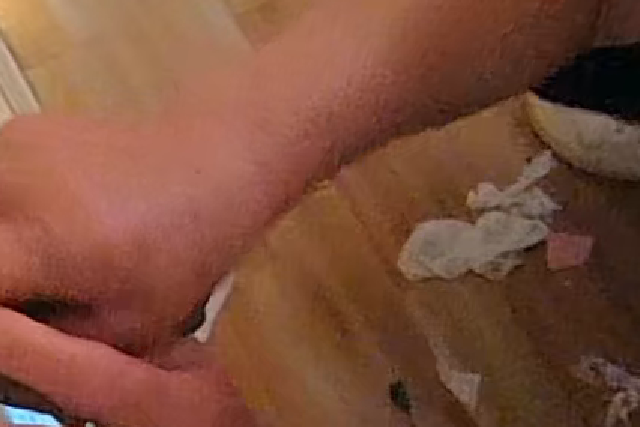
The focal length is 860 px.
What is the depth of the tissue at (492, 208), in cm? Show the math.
Edge pixels: (398, 269), (558, 164)
Actual span ≈ 17.3 cm
Apparent span = √((558 - 398)² + (269 - 164)²) = 191 px
Depth = focal length · actual span / apparent span = 860 · 17.3 / 191 = 77.9 cm
